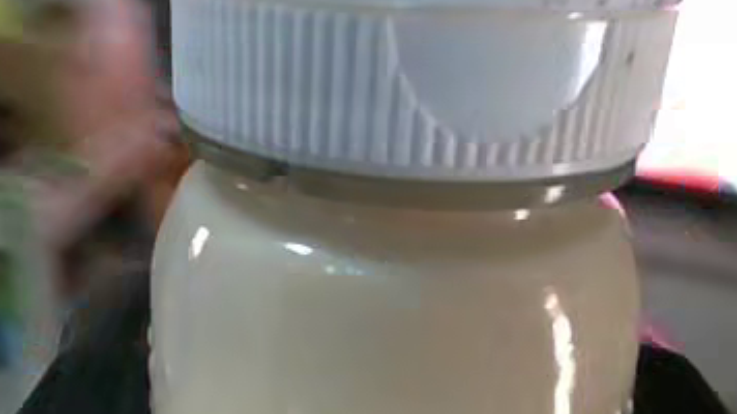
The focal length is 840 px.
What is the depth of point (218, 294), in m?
0.061
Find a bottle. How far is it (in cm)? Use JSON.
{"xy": [423, 42], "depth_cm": 5.5}
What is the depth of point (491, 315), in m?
0.058
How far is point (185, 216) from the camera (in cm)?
6.5
